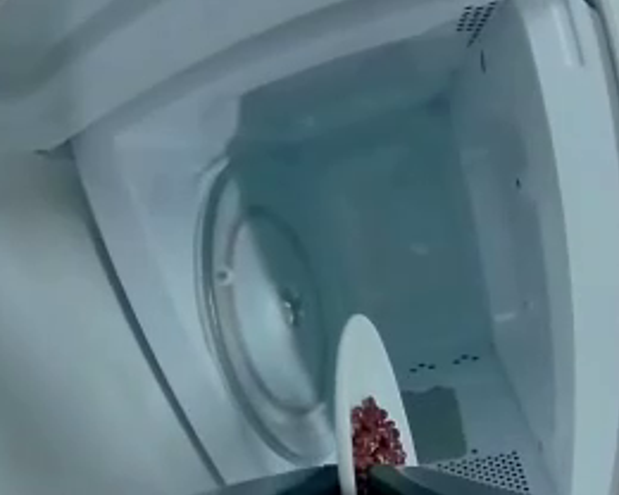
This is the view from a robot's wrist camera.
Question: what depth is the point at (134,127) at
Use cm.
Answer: 15.9

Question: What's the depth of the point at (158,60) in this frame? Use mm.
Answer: 113

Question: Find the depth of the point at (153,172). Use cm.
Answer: 17.8

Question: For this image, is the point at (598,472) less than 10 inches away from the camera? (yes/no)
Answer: yes

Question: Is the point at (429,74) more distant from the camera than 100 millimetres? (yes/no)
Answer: yes

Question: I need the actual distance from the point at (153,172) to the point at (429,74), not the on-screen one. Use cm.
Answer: 20.2

